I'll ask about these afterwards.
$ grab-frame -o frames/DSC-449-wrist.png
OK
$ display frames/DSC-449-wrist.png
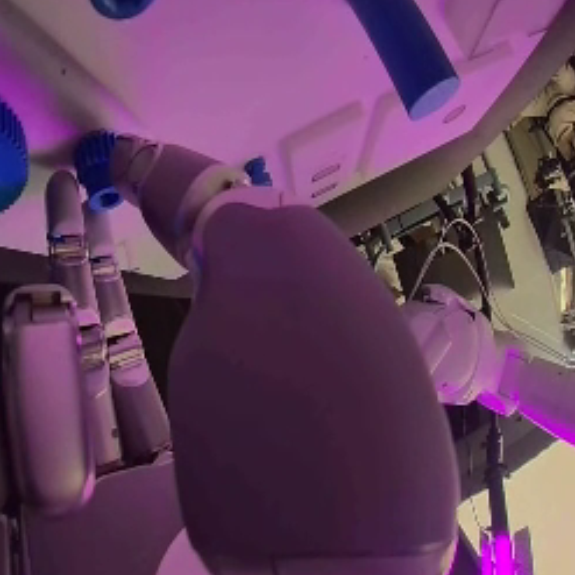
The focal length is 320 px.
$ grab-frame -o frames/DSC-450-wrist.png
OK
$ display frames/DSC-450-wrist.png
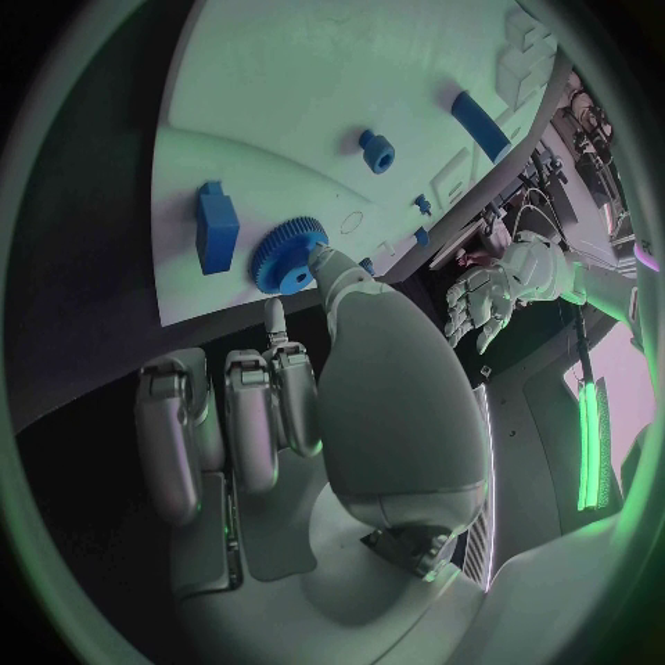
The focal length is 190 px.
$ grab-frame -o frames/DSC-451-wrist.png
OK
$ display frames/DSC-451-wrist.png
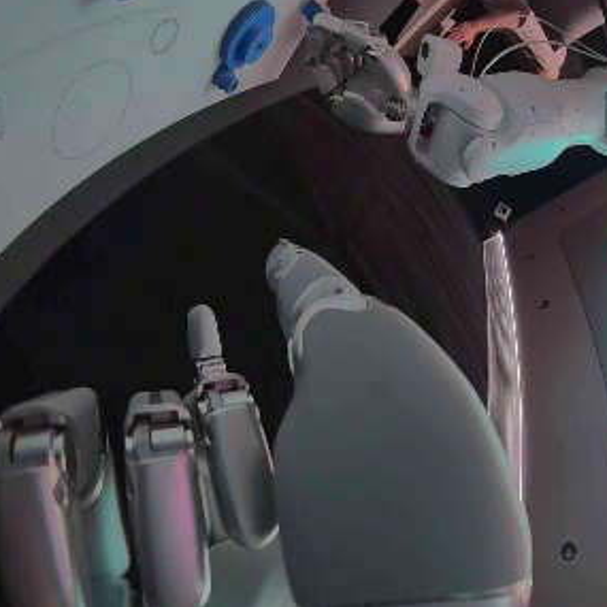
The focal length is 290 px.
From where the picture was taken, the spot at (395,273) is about 1.221 m away.
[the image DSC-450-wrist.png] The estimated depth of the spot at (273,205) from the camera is 0.091 m.
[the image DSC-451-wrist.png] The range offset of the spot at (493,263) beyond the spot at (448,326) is 1.000 m.
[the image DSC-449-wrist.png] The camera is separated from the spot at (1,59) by 0.050 m.
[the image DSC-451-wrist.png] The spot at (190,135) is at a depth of 0.328 m.
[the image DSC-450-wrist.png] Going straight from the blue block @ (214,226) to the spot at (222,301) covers 0.098 m.
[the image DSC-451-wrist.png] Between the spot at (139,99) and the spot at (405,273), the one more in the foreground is the spot at (139,99).
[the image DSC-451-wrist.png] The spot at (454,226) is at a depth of 2.137 m.
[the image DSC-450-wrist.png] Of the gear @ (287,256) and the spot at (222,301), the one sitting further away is the spot at (222,301).
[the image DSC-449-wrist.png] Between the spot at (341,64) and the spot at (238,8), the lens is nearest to the spot at (238,8).
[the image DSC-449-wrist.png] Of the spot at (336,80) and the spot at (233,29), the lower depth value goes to the spot at (233,29).
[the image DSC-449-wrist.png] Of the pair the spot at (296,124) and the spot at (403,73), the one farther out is the spot at (296,124).
